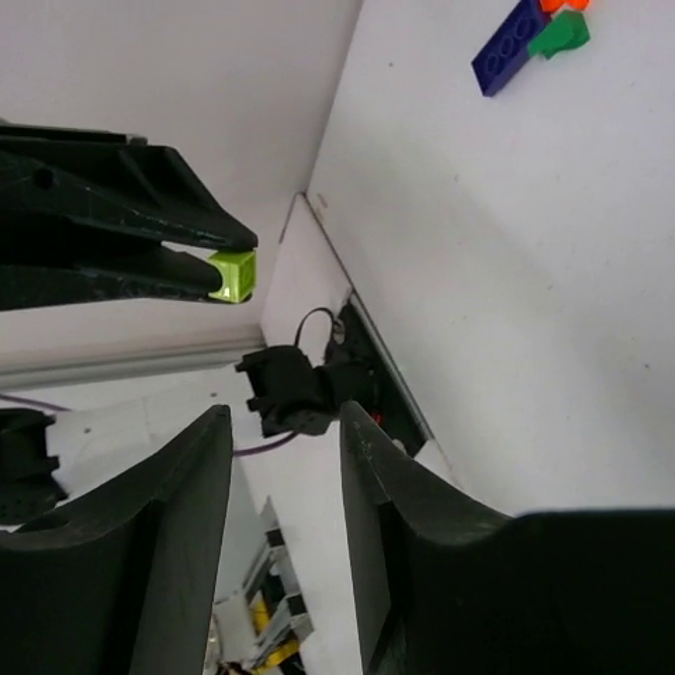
hand lined up w/ the green brick seen at x=235, y=266 to within 1.1cm?
[A] No [B] Yes
=> [A]
The blue brick seen at x=504, y=56 — left of the gripper or not?
[A] No [B] Yes
=> [A]
